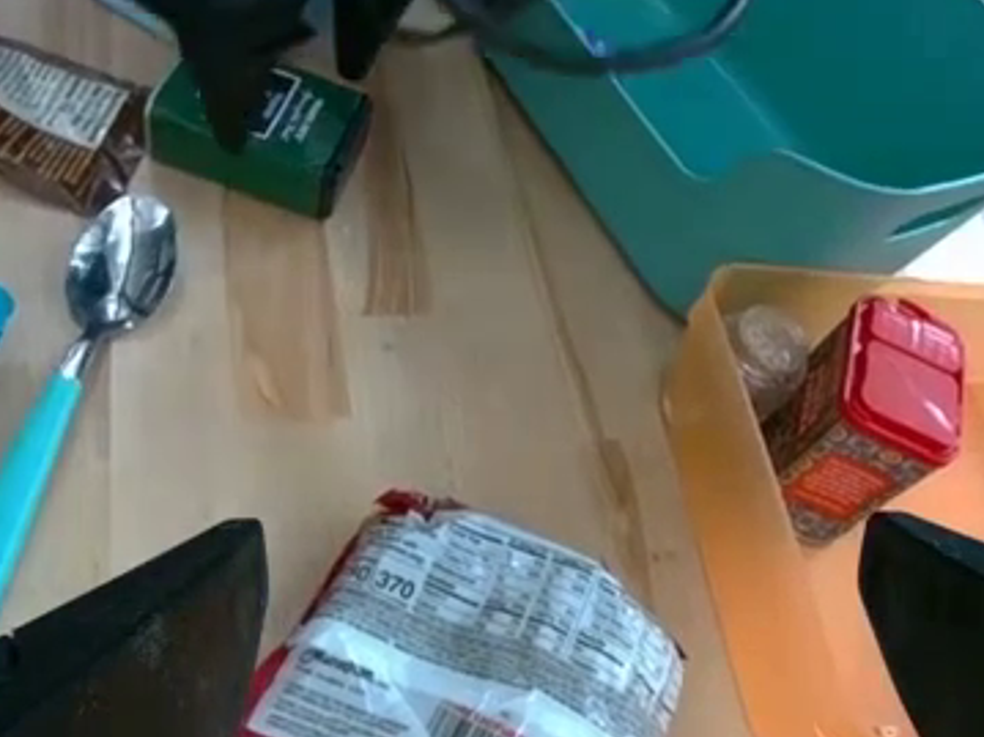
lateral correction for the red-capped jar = right
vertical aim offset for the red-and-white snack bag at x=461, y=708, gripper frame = down 11.9cm
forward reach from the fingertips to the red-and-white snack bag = 12.1cm
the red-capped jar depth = 31.4cm
